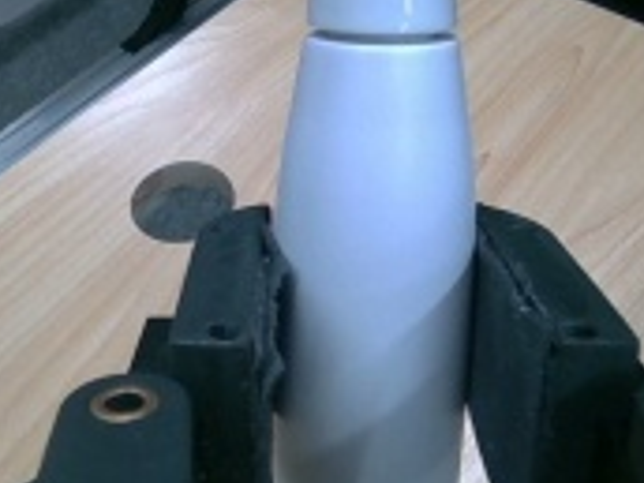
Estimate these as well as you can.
[INFO] pixel (84, 35) vs pixel (192, 46) nearer camera: pixel (192, 46)
[INFO] pixel (365, 136) depth: 8.9 centimetres
[INFO] pixel (522, 170) z distance from camera: 39.1 centimetres
[INFO] viewer distance to pixel (312, 222): 9.3 centimetres
[INFO] pixel (574, 342) camera range: 7.6 centimetres
[INFO] spatial distance pixel (312, 222) to pixel (365, 136): 1.1 centimetres
